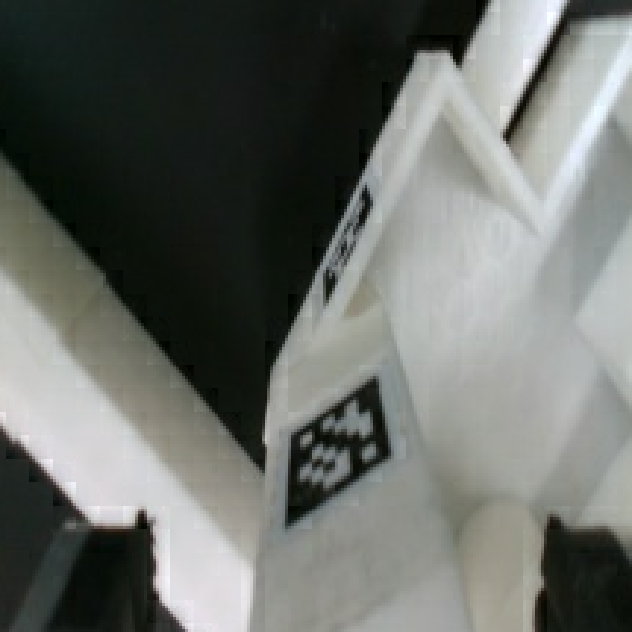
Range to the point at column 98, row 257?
roughly 0.144 meters
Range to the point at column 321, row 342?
roughly 0.118 meters
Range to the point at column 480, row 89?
roughly 0.120 meters
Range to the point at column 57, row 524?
roughly 0.160 meters
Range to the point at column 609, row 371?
roughly 0.142 meters
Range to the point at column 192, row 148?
roughly 0.138 meters
